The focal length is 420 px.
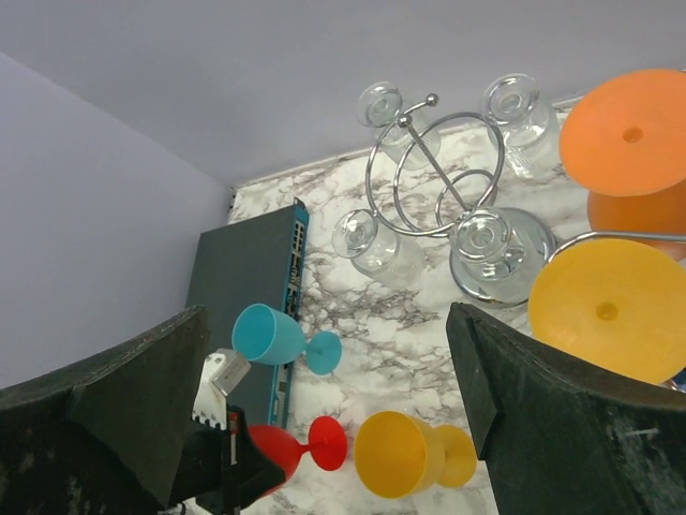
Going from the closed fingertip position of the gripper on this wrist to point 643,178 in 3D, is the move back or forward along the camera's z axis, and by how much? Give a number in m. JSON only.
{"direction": "forward", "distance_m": 0.072}

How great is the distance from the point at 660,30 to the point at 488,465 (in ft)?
2.089

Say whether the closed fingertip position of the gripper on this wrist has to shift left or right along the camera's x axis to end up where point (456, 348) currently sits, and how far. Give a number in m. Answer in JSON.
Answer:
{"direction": "right", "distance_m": 0.044}

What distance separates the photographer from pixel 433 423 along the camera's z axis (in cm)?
57.3

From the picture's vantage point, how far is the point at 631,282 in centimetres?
20.6

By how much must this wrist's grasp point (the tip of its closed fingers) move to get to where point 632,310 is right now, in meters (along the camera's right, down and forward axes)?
(0.146, 0.005, 0.054)

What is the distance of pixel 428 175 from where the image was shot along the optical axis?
2.385 feet

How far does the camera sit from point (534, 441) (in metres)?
0.085

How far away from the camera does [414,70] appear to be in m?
0.641

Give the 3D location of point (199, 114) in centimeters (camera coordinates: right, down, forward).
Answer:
(-28.5, -28.4, 81.3)

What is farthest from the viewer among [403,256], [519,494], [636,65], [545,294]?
[636,65]

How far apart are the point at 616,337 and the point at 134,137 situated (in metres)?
0.945

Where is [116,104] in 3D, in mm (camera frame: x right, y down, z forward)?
(-451, -305, 815)

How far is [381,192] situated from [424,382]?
350 millimetres

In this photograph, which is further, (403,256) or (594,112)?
(403,256)

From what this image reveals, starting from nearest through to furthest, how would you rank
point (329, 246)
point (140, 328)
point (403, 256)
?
point (403, 256), point (329, 246), point (140, 328)

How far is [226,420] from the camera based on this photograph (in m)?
0.403

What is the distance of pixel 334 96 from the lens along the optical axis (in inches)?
28.37

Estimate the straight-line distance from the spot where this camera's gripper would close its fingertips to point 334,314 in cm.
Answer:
58.8

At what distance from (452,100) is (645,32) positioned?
0.262 metres

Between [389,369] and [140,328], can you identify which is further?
[140,328]

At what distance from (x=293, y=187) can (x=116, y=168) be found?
360mm

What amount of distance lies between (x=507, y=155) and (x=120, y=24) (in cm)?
59.8

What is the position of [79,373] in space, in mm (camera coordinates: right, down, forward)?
(-56, 24, 88)

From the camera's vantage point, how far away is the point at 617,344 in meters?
0.203

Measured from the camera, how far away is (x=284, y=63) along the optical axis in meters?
0.666

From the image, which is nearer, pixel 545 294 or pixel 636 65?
pixel 545 294
